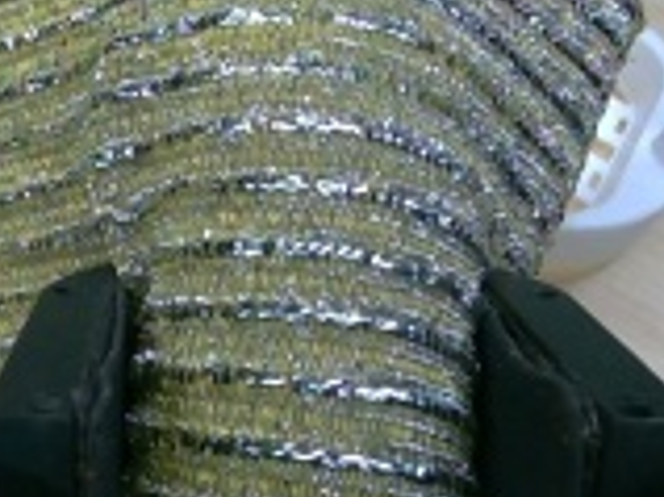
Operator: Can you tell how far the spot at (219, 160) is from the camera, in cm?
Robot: 9.1 cm.
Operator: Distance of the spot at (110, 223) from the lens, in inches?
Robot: 3.8 in.
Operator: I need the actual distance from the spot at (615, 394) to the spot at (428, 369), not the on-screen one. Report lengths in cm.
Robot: 1.8 cm.
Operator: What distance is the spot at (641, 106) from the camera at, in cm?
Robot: 22.2 cm.
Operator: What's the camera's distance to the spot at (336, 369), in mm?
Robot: 85 mm.
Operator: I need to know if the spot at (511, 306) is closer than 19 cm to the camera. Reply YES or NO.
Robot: YES.
